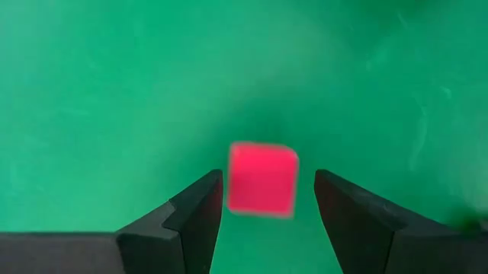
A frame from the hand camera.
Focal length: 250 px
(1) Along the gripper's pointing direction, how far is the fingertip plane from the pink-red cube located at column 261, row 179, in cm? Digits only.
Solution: 2.6
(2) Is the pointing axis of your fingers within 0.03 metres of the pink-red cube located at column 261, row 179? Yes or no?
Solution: yes
